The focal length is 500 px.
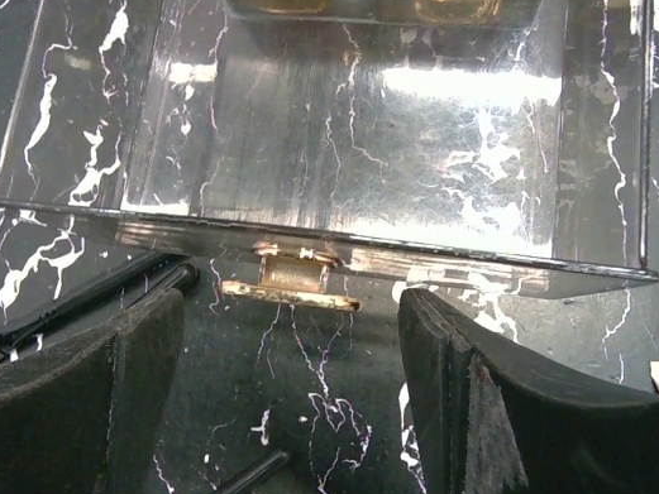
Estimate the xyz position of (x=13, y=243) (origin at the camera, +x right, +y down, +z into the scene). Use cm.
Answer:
(-17.7, -0.2, 27.3)

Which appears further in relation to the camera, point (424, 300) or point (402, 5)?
point (402, 5)

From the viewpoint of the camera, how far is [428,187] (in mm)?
250

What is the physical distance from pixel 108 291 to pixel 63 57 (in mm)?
151

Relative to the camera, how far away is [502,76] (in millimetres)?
257

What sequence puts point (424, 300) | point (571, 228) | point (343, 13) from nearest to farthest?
1. point (424, 300)
2. point (571, 228)
3. point (343, 13)

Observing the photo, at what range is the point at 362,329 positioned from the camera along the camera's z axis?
240 millimetres

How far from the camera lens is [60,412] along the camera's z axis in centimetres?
7.7

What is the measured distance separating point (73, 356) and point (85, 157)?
222 mm

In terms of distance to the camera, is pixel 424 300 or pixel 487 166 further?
pixel 487 166

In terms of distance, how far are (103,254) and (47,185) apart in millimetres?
57

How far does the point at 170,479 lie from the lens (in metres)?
0.24

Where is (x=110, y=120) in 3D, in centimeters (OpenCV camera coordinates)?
(-12.6, -7.3, 28.1)

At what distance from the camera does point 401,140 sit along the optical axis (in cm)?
25.7

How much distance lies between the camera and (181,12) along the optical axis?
29.0cm

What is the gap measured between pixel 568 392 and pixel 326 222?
0.624 feet

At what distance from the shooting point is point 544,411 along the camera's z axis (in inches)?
2.58

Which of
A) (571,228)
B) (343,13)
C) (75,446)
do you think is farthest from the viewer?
(343,13)

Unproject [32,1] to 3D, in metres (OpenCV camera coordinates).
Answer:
(-0.188, -0.156, 0.306)

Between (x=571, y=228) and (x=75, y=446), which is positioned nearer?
(x=75, y=446)

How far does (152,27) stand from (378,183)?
0.17 metres

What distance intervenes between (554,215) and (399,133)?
0.09 meters

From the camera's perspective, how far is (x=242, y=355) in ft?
0.80
